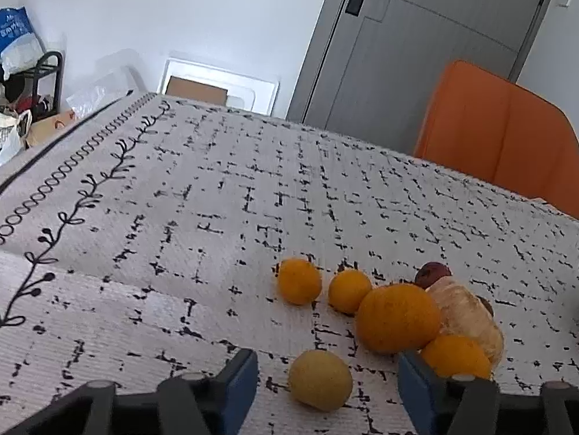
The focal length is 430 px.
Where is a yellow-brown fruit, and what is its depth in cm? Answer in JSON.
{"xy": [320, 380], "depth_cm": 17.4}
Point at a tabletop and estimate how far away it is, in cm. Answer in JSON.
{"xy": [114, 241], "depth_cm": 22.3}
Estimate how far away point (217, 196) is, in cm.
30.1
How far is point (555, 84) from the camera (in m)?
1.409
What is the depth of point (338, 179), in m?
0.403
